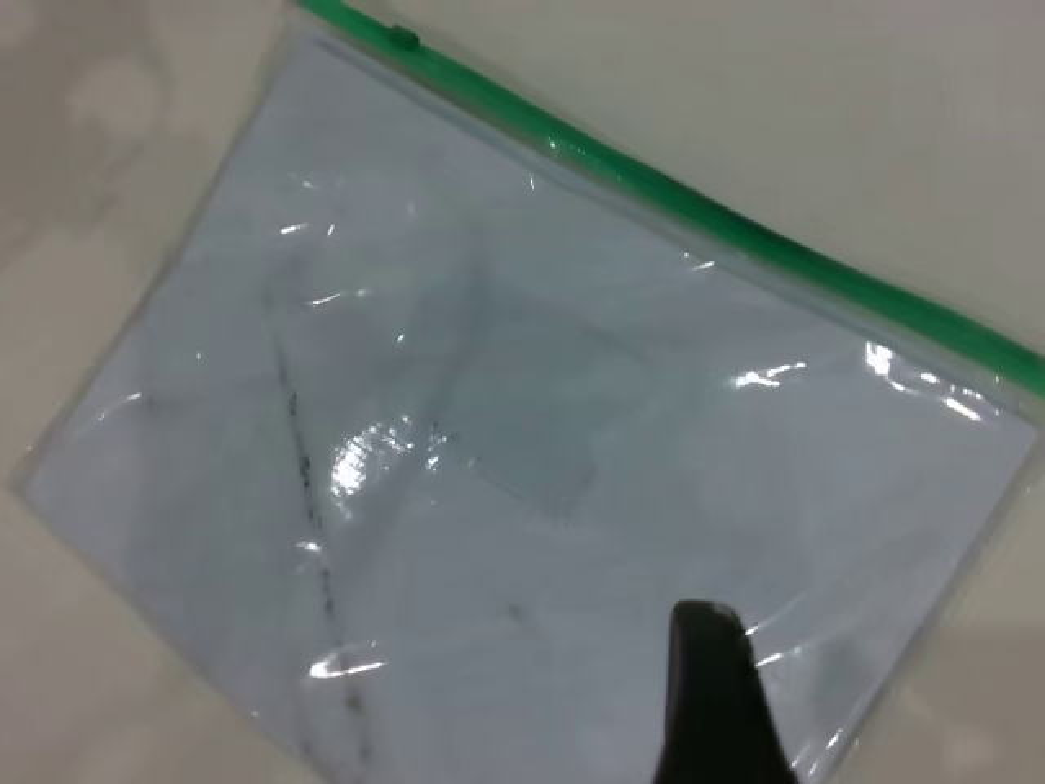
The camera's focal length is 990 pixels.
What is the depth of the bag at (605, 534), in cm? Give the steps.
True size ≈ 31.0 cm
Endpoints: (135, 311), (896, 672)
Apparent size = √((896 − 135)² + (672 − 311)²) = 842 px
Depth = focal length × true size / apparent size = 990 × 31.0 / 842 = 36.4 cm
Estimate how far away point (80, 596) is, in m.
0.380
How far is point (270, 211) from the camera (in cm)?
39.8
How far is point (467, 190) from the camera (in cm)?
37.5
